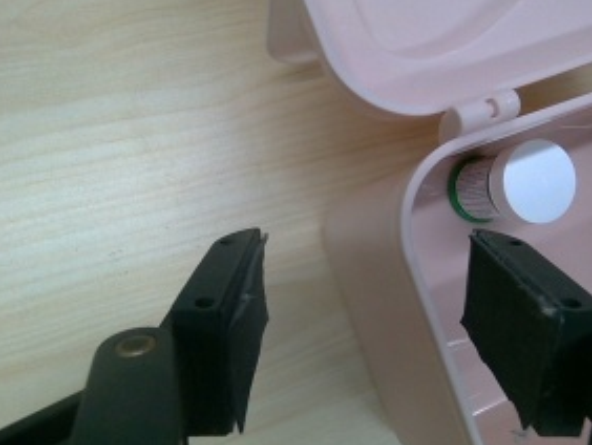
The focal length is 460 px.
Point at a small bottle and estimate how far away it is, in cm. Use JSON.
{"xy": [515, 185], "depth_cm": 21.0}
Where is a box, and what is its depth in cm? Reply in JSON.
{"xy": [431, 49], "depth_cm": 15.4}
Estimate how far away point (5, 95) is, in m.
0.214
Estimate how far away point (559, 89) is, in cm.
28.6
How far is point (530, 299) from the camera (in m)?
0.077
